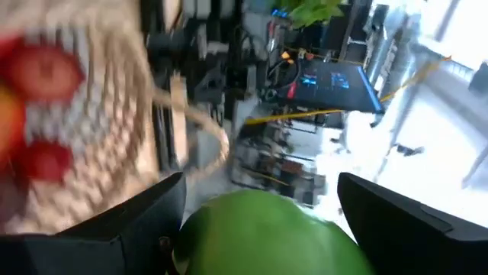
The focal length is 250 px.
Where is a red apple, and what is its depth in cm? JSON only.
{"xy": [43, 73], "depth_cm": 26.8}
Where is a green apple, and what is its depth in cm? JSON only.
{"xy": [252, 234], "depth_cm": 7.4}
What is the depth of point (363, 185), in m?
0.089
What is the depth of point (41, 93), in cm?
27.8
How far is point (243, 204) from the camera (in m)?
0.084
